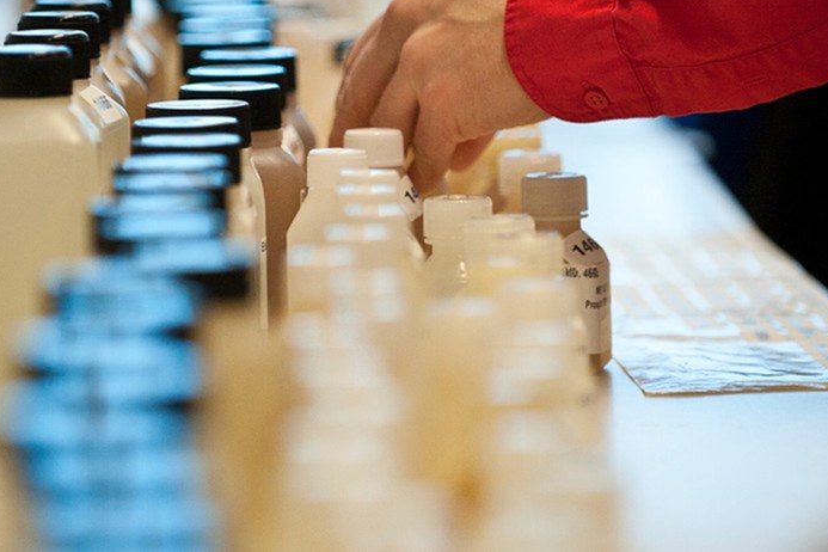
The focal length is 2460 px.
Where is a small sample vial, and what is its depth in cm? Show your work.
Location: (577, 250)
Endpoints: (549, 173), (608, 360)
Span in the image = √((608 - 549)² + (360 - 173)²) = 196 px
Actual span ≈ 8.6 cm
Depth = focal length × actual span / span in the image = 2460 × 8.6 / 196 = 107.9 cm
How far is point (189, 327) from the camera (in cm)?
81.4
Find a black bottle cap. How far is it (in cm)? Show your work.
Location: (153, 227)
Endpoints: (94, 232), (224, 222)
Span in the image = √((224 - 94)² + (232 - 222)²) = 130 px
Actual span ≈ 4.6 cm
Depth = focal length × actual span / span in the image = 2460 × 4.6 / 130 = 87.0 cm
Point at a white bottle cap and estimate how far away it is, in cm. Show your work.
Location: (522, 167)
Endpoints: (500, 182), (557, 153)
Span in the image = √((557 - 500)² + (182 - 153)²) = 64 px
Actual span ≈ 3.1 cm
Depth = focal length × actual span / span in the image = 2460 × 3.1 / 64 = 119.2 cm
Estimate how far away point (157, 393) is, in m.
0.797
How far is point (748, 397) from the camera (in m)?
1.099
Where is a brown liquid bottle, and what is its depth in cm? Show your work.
Location: (269, 175)
Endpoints: (250, 81), (283, 313)
Span in the image = √((283 - 250)² + (313 - 81)²) = 234 px
Actual span ≈ 10.4 cm
Depth = focal length × actual span / span in the image = 2460 × 10.4 / 234 = 109.3 cm
